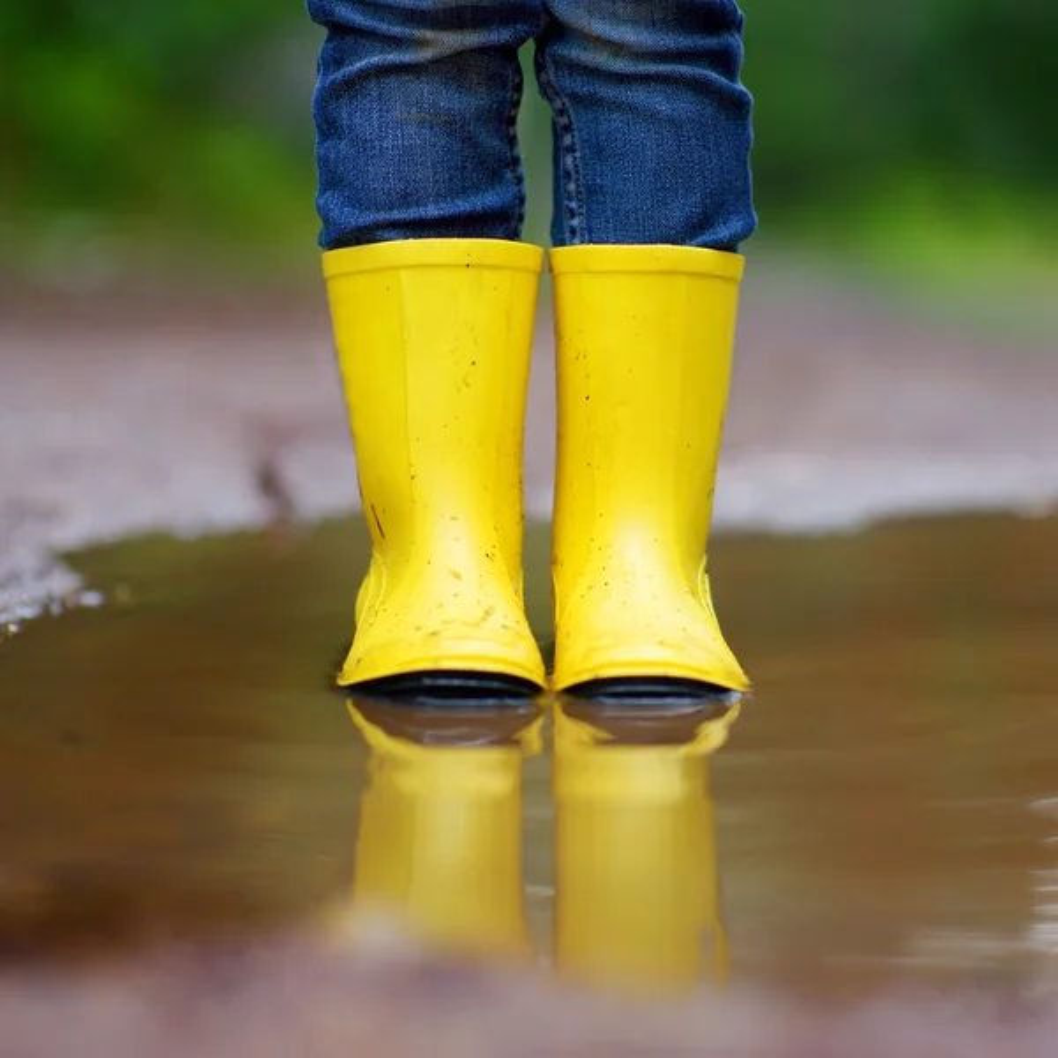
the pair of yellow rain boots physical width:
0.20 m.
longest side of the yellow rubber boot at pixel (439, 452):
0.20 m.
